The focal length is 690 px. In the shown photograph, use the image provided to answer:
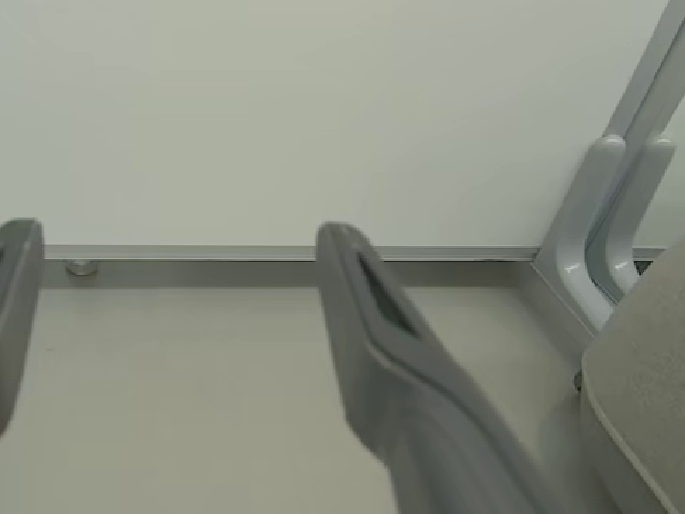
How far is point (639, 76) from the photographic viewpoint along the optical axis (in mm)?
842

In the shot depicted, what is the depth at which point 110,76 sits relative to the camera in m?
0.628

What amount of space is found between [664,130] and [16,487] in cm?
82.2

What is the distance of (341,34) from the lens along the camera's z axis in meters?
0.686

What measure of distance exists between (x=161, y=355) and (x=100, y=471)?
0.170 m

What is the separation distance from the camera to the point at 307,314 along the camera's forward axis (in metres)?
0.877

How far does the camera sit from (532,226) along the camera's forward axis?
0.929m

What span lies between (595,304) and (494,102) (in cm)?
28.1

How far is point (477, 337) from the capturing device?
0.923 meters

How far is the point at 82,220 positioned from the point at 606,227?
650 mm

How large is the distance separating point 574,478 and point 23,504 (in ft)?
1.794

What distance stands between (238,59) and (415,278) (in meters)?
0.429

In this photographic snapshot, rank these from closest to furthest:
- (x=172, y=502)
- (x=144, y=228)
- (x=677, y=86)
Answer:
(x=172, y=502) < (x=144, y=228) < (x=677, y=86)

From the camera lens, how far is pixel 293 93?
707 millimetres

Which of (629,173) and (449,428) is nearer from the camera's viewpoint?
(449,428)

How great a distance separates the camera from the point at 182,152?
70.3 centimetres

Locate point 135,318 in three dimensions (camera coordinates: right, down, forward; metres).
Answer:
(-0.244, 0.074, 0.789)

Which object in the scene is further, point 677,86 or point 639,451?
point 677,86

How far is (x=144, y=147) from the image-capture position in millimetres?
684

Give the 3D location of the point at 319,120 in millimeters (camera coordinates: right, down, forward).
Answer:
(-24, -145, 737)

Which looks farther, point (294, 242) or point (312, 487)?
point (294, 242)

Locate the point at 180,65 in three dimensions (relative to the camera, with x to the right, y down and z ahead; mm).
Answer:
(-154, -188, 646)

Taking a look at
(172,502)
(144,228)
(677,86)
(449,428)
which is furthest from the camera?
(677,86)
